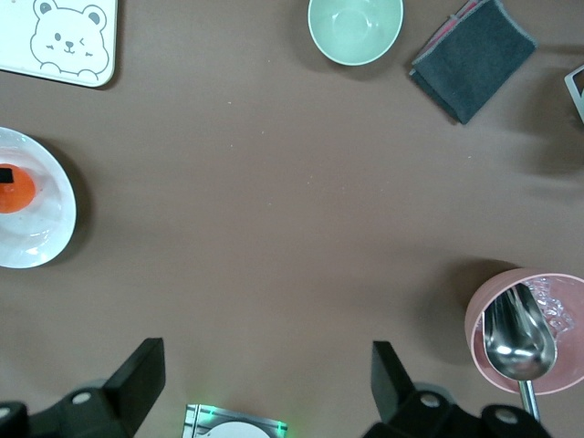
[request] Any idea how far pixel (242,297) is from the plate at (40,242) (millimeters)? Tell me briefly.
[reply] Somewhere around 347 millimetres.
[request] Could you estimate how far the plate at (40,242) is from the camera (millimeters)? Answer in a sentence.
[reply] I'd say 581 millimetres.
[request] Quick one: how much further out is pixel (521,346) than pixel (140,371) (millimeters)? Answer in a sentence.
[reply] My estimate is 403 millimetres.
[request] Based on this photo, what's the distance between the orange at (16,192) and pixel (547,118) (millimeters)? Tell me briefly.
[reply] Straight line: 799 millimetres.
[request] What's the 3D distance pixel (140,371) to pixel (203,388) (millimeters)? Tell me briefly.
[reply] approx 606 millimetres
[request] Can you tell if the orange at (16,192) is more than 1000 millimetres away from the camera?
[reply] Nope
[request] Depth estimate for pixel (203,388), please. I need it in millimeters. Tell me briefly.
[reply] Roughly 661 millimetres.
